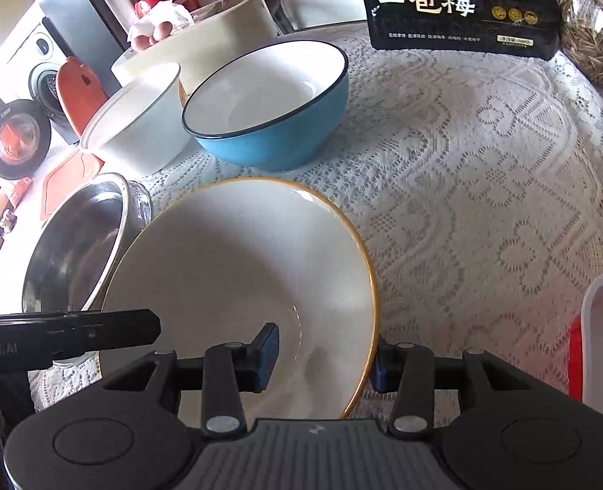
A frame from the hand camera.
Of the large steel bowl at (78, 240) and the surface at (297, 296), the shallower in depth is the surface at (297, 296).
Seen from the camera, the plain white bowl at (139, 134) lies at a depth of 27.7 centimeters.
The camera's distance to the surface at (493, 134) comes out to 22.2 centimeters.
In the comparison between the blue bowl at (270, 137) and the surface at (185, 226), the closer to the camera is the surface at (185, 226).
